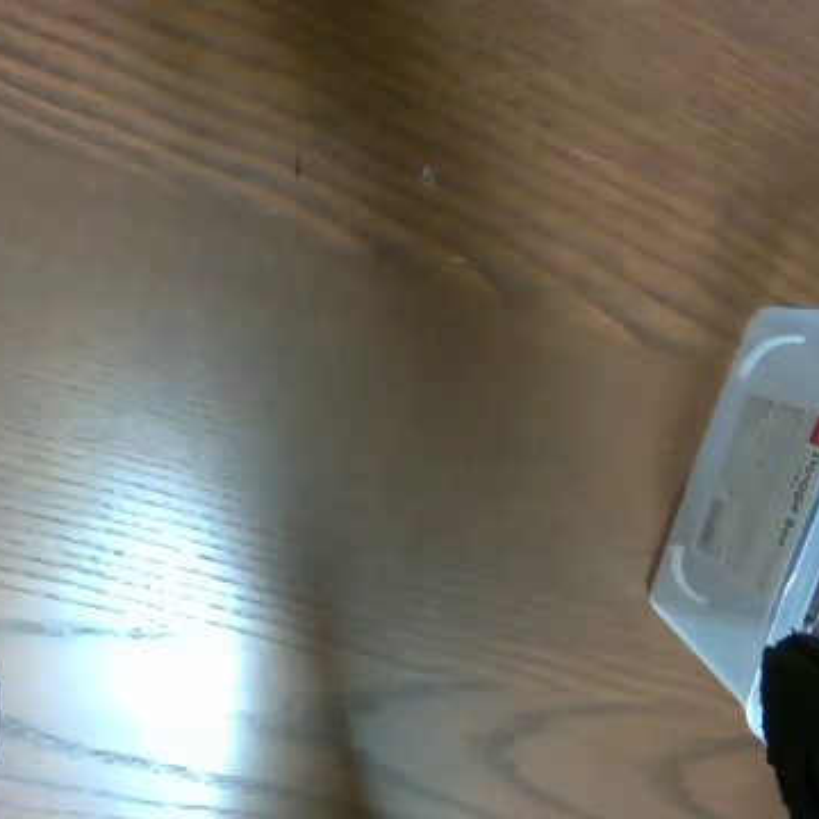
Prompt: For alignment with the container @ (770, 492), would you move the gripper left or right?
Response: right

Prompt: From the fingertips, how far forward (along the gripper axis) is the container @ (770, 492)?
Response: approx. 194 mm

